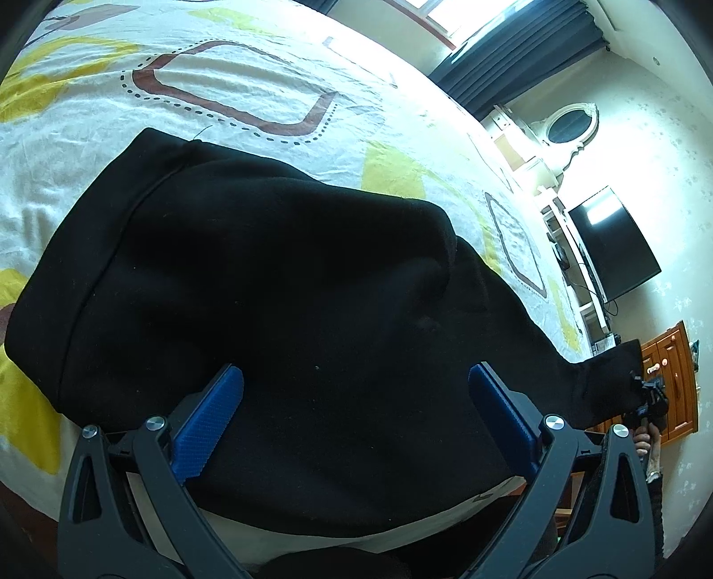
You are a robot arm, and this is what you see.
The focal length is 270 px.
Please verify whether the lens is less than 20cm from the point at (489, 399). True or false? True.
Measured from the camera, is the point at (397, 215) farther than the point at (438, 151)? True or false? False.
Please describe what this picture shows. The picture shows a black piece of fabric lying on a bed with a patterned sheet, with blue-padded gripper jaws in the foreground and a television, a mirror, a curtained window and wooden furniture in the background.
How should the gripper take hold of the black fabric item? It should pinch the cloth gently at an edge and lift it slowly, avoiding catching the sheet underneath.
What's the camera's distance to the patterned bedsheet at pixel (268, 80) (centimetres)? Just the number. 23.3
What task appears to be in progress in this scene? A garment appears to be being spread out or folded on a bed using grippers.
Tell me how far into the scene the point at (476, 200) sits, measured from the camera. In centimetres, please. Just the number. 43.5
